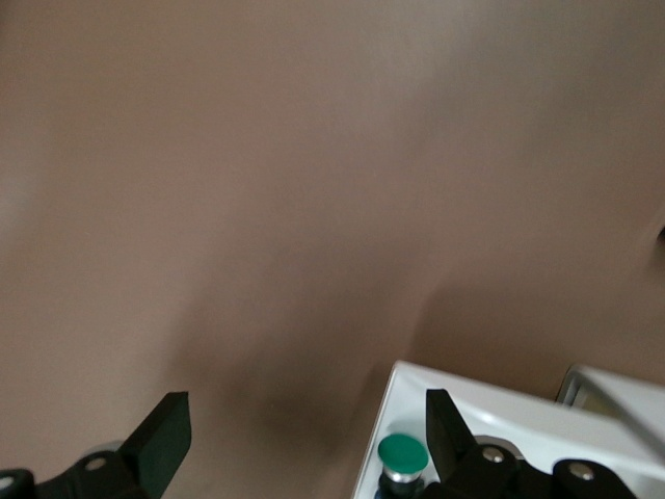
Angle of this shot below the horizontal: 78°
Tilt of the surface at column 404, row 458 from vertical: 10°
